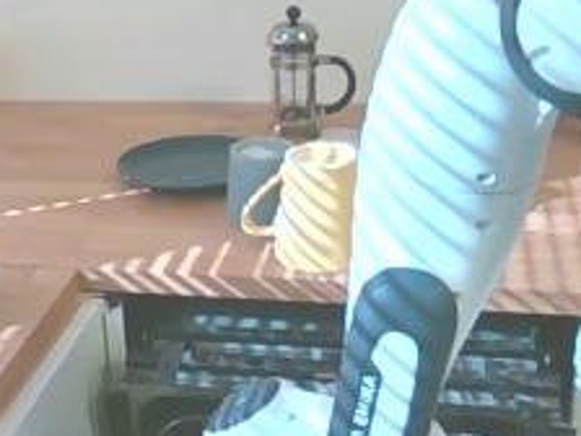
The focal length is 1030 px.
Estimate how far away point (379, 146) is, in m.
0.64
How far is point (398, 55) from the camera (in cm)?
62.2
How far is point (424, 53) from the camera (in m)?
0.60
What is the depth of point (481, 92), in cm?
58.8
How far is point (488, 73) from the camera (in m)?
0.58
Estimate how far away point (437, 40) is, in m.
0.59
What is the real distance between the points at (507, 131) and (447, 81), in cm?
4.5
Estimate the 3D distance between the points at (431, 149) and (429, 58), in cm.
5.3
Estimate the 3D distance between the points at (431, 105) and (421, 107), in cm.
0.7
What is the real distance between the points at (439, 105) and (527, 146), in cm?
5.9
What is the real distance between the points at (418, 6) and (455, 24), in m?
0.03
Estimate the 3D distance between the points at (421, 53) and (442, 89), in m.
0.03
